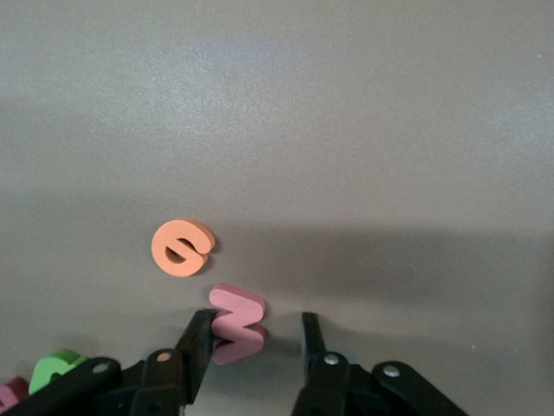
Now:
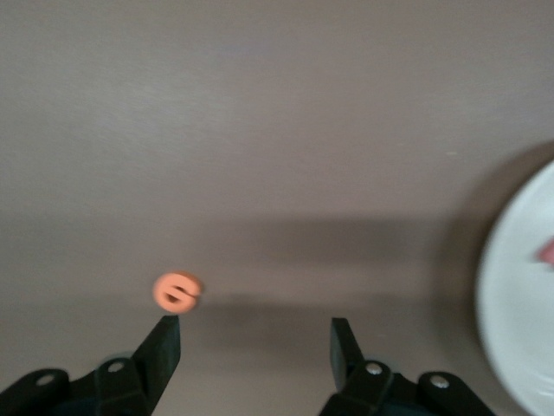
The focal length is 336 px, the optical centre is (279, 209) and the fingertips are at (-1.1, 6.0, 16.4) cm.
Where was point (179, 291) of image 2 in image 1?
[184, 245]
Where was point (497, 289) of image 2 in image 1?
out of view
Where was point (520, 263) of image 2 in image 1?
out of view
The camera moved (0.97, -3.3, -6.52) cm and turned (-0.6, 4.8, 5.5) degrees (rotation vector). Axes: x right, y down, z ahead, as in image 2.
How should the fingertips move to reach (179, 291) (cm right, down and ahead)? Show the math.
Match in image 1: (184, 245)
Lens distortion: small
With the camera's turn undone = (184, 245) rotated by (0.6, -4.8, -5.5) degrees = (157, 253)
Disparity in y = 253 - 291 = -38 px
Pixels from centre = 253 - 209 = 44 px
Depth = (focal length · move down - pixels from centre · move ahead) / disparity = (336 · (-3.3) - 44 · (-6.52)) / (-38) = (-1108.8 - (-286.88)) / (-38) = -821.92 / (-38) = 21.6 cm
Right of the camera = (x - centre x) · depth / focal length = (179 - 279) · 21.6 / 336 = -6.4 cm
Down from the camera = (y - centre y) · depth / focal length = (291 - 209) · 21.6 / 336 = 5.3 cm
From the fingertips = (right, down, depth) - fingertips = (-6.4, 5.3, 21.6) - (-1.1, 6.0, 16.4) = (-5.3, -0.7, 5.2) cm
Would the fingertips close on that exact spot? no
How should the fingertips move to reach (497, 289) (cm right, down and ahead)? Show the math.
Match in image 1: out of view, so can't triangulate
Depth by eye ≈ 21.2 cm
Right of the camera ≈ 13.9 cm
Down from the camera ≈ 5.1 cm
From the fingertips = (right, down, depth) - fingertips = (13.9, 5.1, 21.2) - (-1.1, 6.0, 16.4) = (15.0, -0.9, 4.8) cm
Would the fingertips close on that exact spot? no
